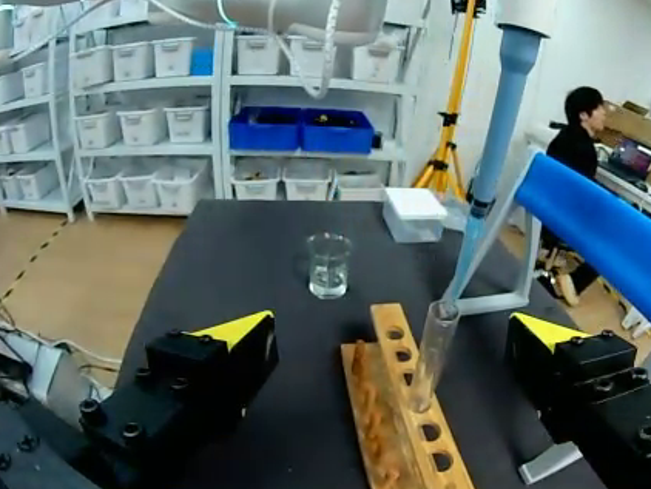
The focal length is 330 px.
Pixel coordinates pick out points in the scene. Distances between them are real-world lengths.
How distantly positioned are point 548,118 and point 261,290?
9.724 feet

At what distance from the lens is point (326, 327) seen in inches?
17.69

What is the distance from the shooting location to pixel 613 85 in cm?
202.2

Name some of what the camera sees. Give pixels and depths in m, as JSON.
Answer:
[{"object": "tube", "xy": [432, 354], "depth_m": 0.205}, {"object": "pipette", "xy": [519, 13], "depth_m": 0.080}]

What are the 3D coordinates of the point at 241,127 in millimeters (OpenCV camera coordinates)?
(-495, -637, 1715)

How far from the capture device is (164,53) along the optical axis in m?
1.526

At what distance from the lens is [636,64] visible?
1836mm

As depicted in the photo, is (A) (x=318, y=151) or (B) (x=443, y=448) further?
(A) (x=318, y=151)

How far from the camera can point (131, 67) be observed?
1532mm

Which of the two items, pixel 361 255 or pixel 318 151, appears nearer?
pixel 361 255

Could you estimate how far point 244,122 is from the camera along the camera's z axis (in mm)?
1876

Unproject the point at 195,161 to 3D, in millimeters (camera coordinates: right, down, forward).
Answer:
(-938, -546, 2116)

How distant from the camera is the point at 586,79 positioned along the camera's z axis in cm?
202.3

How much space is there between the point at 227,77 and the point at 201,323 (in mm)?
1604

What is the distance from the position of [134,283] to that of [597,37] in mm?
4158

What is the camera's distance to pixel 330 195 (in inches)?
83.63

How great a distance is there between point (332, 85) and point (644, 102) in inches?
142.40

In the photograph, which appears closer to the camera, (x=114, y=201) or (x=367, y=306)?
(x=367, y=306)
